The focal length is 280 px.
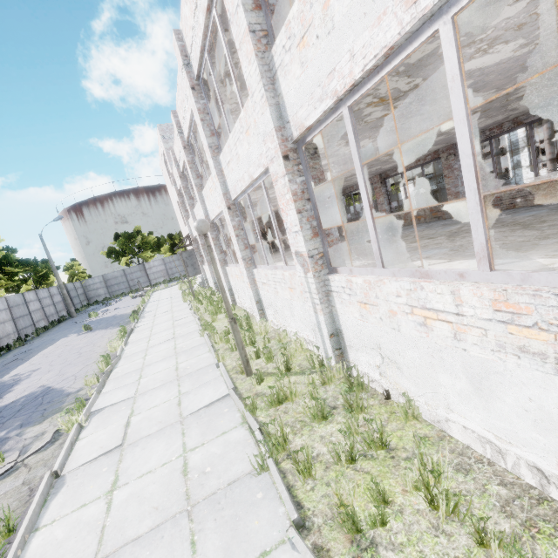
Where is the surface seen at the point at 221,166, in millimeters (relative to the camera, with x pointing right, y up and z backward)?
(-1765, 3410, -8492)

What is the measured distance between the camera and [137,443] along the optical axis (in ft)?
15.8

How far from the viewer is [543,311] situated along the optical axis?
204 cm

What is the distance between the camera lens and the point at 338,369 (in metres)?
5.03

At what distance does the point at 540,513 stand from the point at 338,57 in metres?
4.68

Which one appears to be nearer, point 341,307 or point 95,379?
point 341,307

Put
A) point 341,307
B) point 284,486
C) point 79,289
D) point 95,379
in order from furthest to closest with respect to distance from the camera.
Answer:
point 79,289 > point 95,379 > point 341,307 > point 284,486

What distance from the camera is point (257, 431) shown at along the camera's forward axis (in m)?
4.07

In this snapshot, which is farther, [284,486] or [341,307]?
[341,307]

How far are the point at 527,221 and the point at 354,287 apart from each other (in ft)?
23.4

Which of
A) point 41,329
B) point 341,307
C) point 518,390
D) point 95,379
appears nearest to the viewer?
point 518,390

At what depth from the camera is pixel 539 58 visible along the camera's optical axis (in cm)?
470

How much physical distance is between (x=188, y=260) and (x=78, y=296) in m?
25.1

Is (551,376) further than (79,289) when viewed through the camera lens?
No

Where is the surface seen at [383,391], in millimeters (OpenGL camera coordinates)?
(1556, -1687, -4168)

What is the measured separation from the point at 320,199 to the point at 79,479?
587cm

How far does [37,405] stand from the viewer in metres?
7.82

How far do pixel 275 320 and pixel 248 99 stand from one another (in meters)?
5.62

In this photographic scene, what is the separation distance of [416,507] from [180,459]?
3174 mm

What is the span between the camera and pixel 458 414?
3.08 meters

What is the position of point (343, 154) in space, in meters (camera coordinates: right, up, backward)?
(1.83, 3.54, -7.95)

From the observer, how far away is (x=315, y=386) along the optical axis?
4.71 metres

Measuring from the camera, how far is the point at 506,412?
8.40 feet
